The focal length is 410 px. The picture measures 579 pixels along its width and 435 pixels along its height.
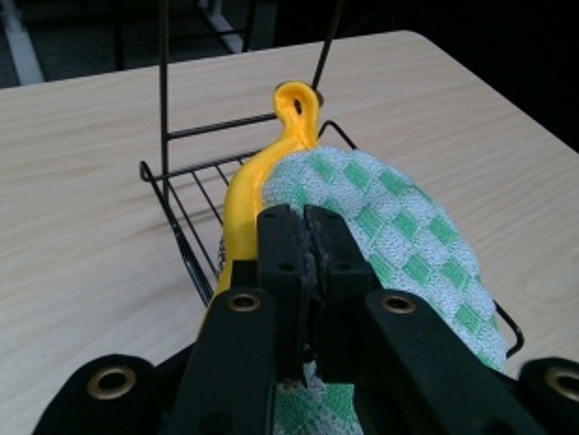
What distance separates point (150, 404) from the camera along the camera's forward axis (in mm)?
57

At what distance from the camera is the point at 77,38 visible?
141.8cm

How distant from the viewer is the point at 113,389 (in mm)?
56

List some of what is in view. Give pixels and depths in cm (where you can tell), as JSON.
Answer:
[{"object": "wire rack", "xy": [188, 207]}, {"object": "pot holder", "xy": [371, 220], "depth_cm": 13.9}]

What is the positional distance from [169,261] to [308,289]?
7.76 inches

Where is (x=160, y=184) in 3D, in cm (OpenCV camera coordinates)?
(-9.8, -2.5, 30.3)

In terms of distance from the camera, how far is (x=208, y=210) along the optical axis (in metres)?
0.296

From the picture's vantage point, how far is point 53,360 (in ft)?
0.692

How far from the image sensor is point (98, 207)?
0.276m

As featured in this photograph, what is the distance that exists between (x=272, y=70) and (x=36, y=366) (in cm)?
34.2

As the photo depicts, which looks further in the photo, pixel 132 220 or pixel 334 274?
pixel 132 220

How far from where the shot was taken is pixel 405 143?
1.301ft

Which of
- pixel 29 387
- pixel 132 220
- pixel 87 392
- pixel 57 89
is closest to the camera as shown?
pixel 87 392

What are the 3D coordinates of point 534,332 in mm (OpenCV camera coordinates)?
(170, 80, 292)

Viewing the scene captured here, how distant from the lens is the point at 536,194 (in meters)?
0.391

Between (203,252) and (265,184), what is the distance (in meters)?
0.146

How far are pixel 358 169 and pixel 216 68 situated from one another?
12.14 inches

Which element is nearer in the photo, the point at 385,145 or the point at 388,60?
the point at 385,145
